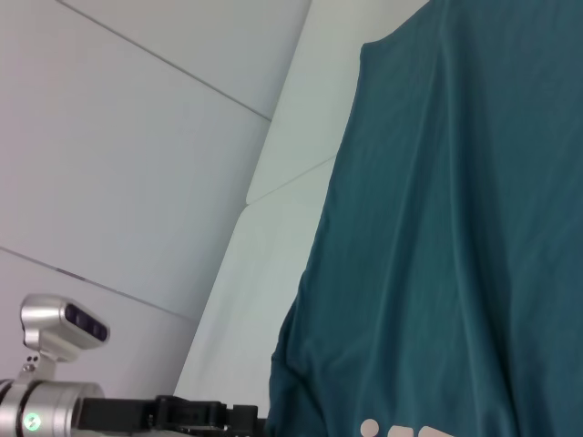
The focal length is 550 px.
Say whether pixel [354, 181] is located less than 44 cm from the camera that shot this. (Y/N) N.
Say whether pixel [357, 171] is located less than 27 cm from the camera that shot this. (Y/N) N.
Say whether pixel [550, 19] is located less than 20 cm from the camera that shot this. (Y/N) N.
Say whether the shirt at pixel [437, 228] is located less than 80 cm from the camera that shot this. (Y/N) Y.
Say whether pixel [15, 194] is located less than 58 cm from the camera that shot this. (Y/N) N.
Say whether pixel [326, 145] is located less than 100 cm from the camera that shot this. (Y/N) Y.
